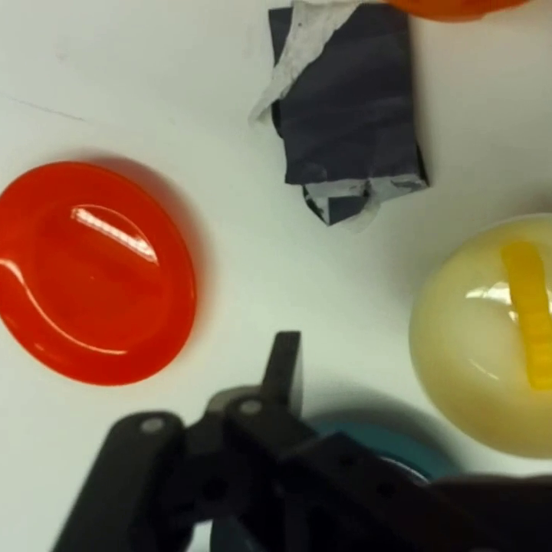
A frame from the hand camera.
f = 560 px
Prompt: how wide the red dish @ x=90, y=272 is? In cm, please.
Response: roughly 9.7 cm

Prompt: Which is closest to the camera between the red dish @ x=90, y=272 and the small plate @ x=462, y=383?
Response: the small plate

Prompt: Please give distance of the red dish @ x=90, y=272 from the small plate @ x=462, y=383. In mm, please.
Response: roughly 160 mm

